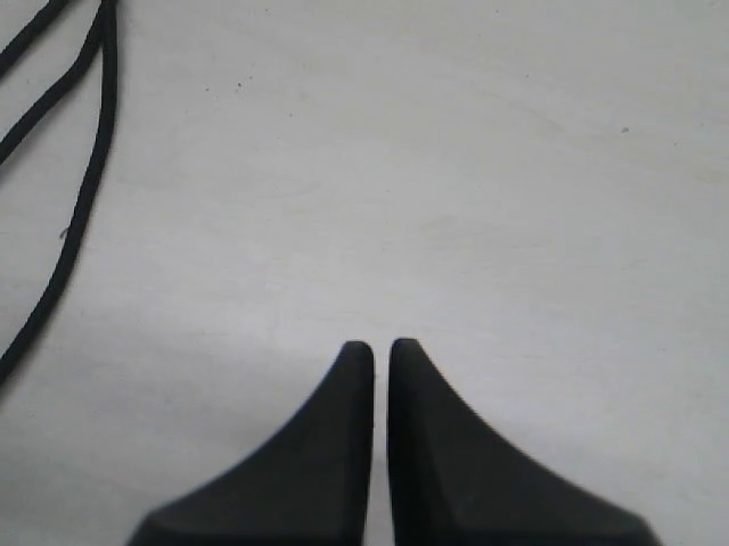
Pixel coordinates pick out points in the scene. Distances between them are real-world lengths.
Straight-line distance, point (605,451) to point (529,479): 22.1 centimeters.
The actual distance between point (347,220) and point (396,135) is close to 5.2 centimeters.
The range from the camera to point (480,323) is 26.7 centimeters.
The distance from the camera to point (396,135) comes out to 28.6 centimeters.
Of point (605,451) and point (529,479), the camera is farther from point (605,451).
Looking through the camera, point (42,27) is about 28.3 centimeters away.
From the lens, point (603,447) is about 25.7 centimeters away.
